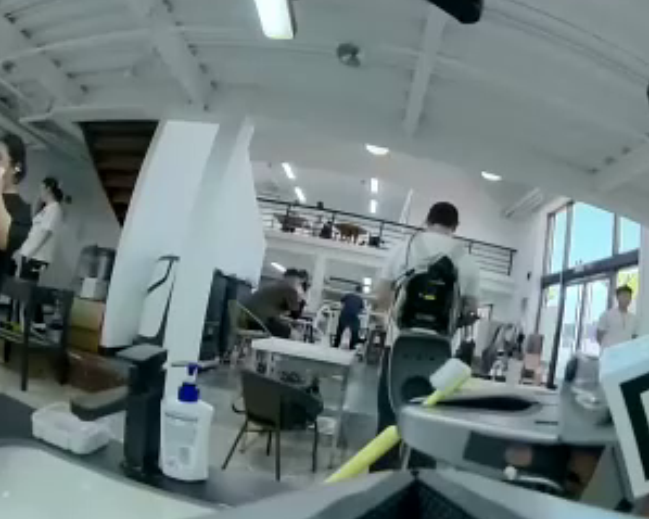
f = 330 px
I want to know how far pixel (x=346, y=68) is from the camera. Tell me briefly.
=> The depth is 2.14 m.
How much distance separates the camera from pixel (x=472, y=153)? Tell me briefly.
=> Roughly 2.27 m from the viewpoint.
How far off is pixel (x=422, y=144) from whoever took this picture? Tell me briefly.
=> Pixel (x=422, y=144) sits about 2.32 m away.
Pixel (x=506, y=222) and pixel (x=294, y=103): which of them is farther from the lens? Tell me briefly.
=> Pixel (x=506, y=222) is farther.
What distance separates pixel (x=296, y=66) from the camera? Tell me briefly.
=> The camera is 2.24 m from pixel (x=296, y=66).
